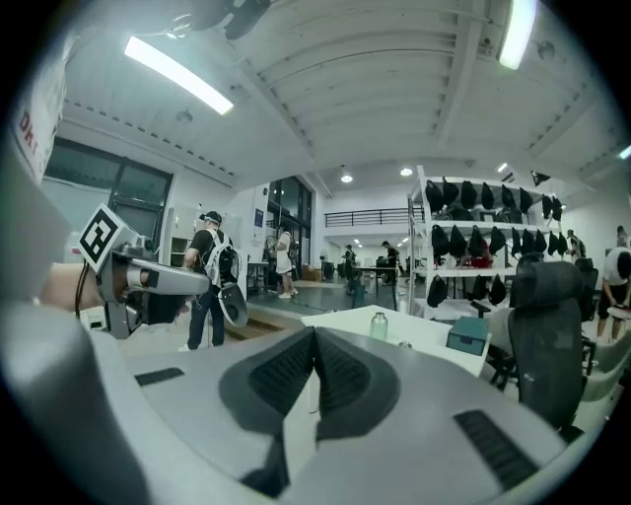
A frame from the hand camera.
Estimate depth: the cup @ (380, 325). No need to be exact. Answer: 2 ft
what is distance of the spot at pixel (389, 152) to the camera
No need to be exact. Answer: 6 ft
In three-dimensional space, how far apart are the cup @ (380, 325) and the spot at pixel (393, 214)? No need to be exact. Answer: 19 ft
